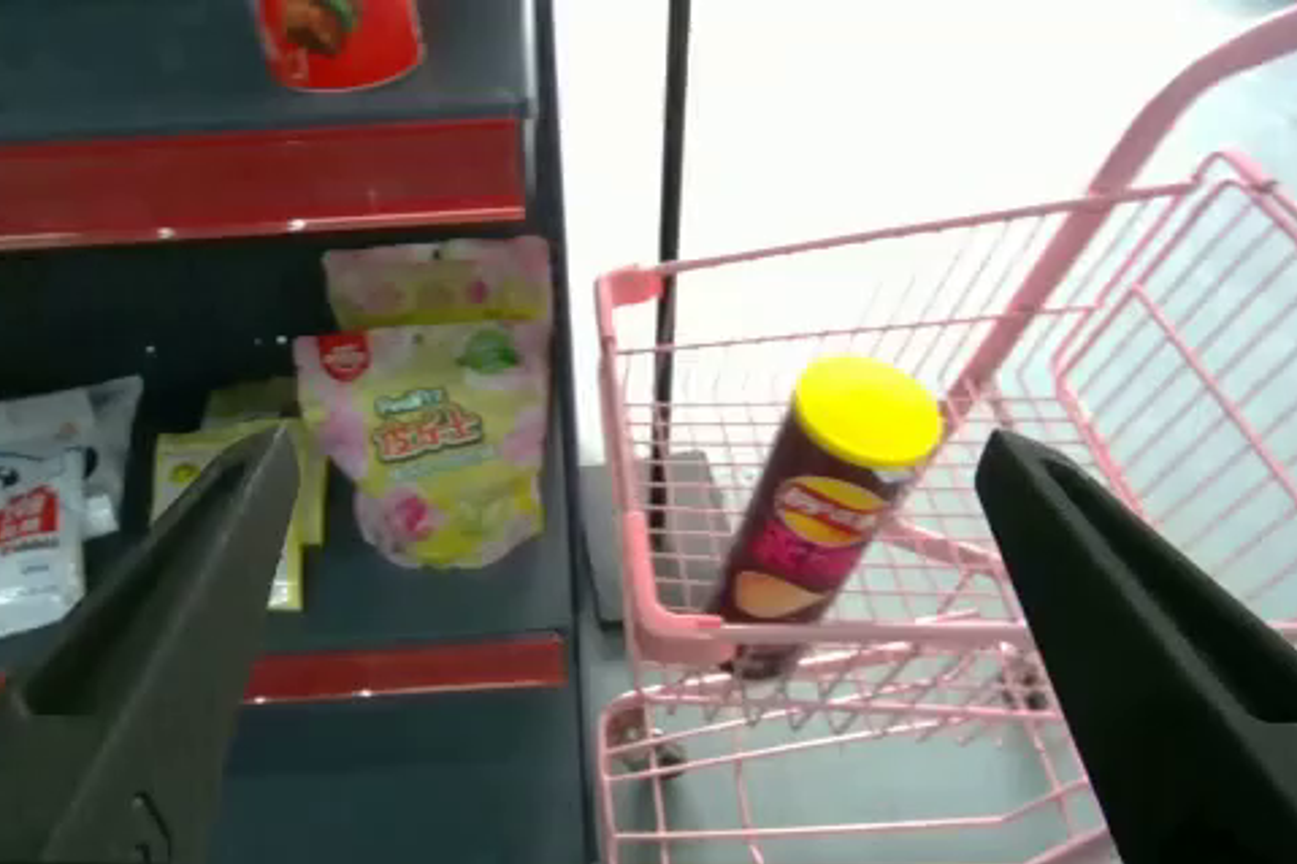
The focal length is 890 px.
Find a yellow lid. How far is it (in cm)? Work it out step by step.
Pixel: (870, 413)
Edges: (797, 390), (939, 437)
Size in the image = √((939 − 797)² + (437 − 390)²) = 150 px
True size ≈ 6.5 cm
Depth = focal length × true size / size in the image = 890 × 6.5 / 150 = 38.6 cm
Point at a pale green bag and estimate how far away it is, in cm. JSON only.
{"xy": [421, 394], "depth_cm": 62.6}
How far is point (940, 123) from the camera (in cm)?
212.0
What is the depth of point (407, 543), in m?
0.696
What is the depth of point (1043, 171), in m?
2.094
